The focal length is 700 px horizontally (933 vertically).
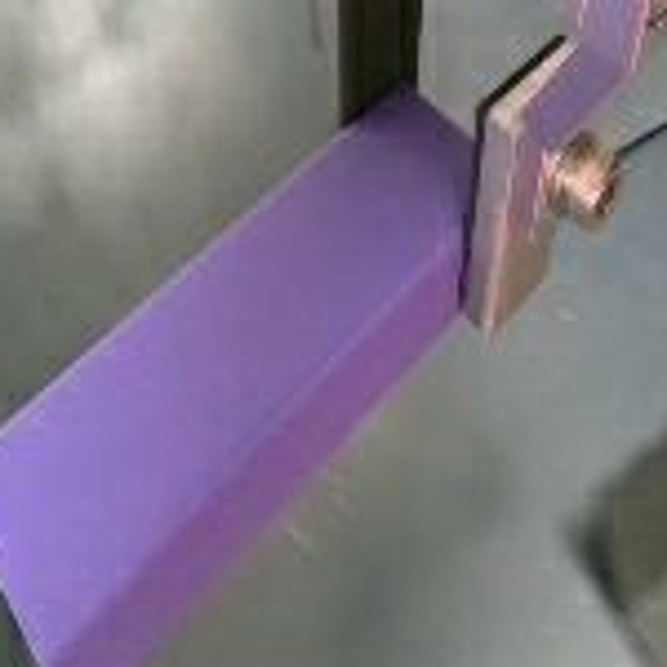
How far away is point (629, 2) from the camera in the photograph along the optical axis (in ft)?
0.33

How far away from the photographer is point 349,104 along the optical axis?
15.8 centimetres

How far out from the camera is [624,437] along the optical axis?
0.30 metres

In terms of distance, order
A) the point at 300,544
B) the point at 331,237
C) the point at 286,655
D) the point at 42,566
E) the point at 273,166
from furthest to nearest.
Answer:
the point at 273,166 → the point at 300,544 → the point at 286,655 → the point at 331,237 → the point at 42,566

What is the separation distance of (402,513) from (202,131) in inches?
5.87

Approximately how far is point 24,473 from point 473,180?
3.56 inches

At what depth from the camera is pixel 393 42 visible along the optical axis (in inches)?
6.22

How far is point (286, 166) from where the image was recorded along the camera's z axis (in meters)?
0.32

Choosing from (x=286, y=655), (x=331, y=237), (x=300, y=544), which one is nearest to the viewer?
(x=331, y=237)

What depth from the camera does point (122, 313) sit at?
0.969 feet

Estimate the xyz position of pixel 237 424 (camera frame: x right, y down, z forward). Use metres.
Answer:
(-0.017, 0.012, 0.126)

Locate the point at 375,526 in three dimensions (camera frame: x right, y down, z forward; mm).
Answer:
(18, 61, 291)

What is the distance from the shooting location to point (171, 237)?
301mm

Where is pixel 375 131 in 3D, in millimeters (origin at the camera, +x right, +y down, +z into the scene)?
(10, -33, 155)

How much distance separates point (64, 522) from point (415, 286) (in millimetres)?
71

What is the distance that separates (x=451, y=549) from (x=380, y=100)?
169 mm

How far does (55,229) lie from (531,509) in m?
0.21

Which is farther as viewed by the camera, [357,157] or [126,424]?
[357,157]

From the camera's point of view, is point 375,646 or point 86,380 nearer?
point 86,380

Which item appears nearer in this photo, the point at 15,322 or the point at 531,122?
the point at 531,122

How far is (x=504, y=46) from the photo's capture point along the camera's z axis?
1.159ft

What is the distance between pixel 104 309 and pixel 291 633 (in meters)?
0.12

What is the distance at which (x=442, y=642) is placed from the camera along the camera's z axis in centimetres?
26.7
